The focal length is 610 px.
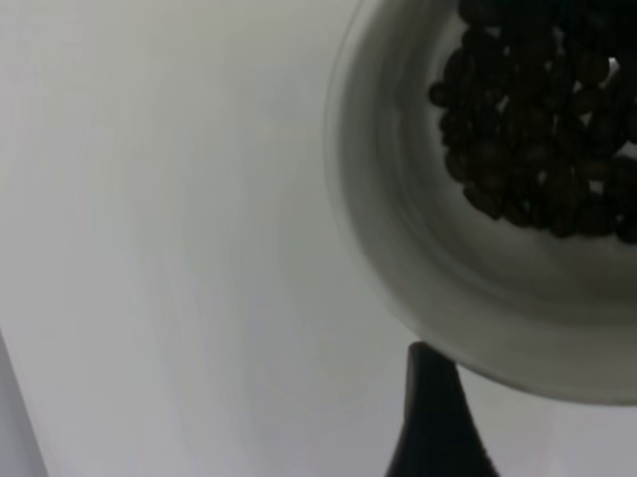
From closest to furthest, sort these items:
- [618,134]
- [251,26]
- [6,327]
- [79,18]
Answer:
1. [618,134]
2. [251,26]
3. [79,18]
4. [6,327]

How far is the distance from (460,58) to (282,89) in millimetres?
59

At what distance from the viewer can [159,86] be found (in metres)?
0.211

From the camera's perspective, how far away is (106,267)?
253 mm

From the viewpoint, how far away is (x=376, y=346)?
210 millimetres

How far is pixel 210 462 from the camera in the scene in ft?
0.872

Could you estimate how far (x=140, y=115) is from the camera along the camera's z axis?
21.9cm

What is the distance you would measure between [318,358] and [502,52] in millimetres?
123

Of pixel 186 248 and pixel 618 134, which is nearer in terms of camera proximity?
pixel 618 134

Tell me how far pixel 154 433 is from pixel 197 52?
17.0 cm

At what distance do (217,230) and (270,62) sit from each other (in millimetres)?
65

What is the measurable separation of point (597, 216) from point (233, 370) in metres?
0.148

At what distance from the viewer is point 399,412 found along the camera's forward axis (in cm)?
21.5

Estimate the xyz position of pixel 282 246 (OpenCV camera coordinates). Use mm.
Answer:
(-15, 0, 213)

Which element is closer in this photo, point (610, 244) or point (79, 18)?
point (610, 244)

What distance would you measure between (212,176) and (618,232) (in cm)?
13.0

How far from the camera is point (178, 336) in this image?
25.0 cm

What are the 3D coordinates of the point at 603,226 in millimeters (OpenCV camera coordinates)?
(70, -5, 156)

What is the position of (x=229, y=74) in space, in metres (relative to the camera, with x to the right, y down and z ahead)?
(-0.031, -0.056, 0.198)

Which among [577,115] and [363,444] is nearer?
[577,115]

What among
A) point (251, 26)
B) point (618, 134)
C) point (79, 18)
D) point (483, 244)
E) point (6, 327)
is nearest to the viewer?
point (618, 134)

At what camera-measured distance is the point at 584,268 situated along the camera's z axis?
0.161 metres

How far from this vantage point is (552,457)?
191mm
